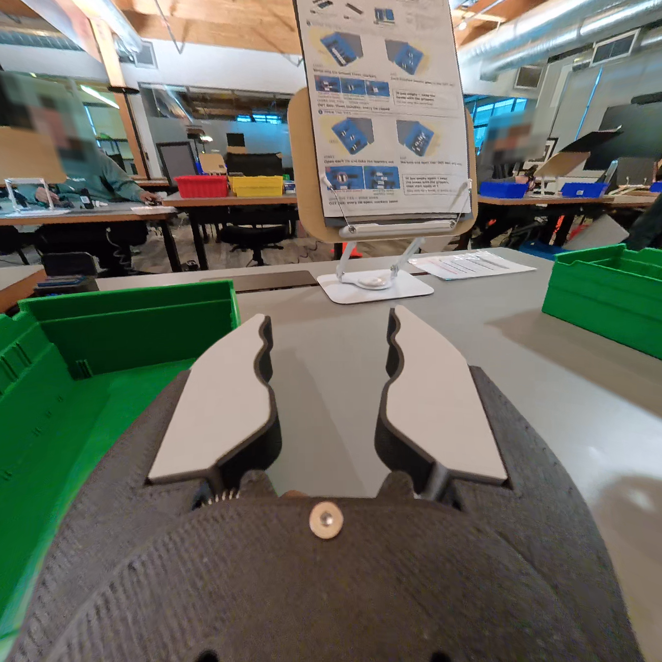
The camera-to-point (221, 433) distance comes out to 7.0 centimeters.
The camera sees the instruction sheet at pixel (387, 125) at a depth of 45.9 centimeters.
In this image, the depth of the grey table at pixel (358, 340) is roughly 41.9 centimeters.
